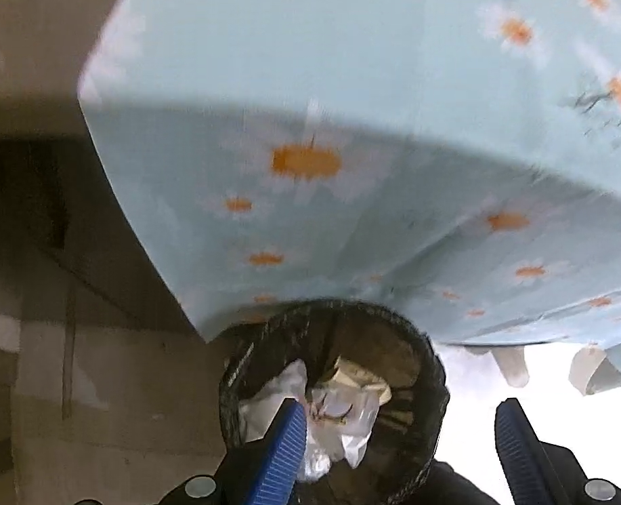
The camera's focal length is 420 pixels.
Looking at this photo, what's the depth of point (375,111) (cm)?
approx. 12.9 centimeters

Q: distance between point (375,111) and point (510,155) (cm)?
approx. 5.3 centimeters

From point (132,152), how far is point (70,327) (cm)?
approx. 89.2 centimeters

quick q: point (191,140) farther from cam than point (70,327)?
no

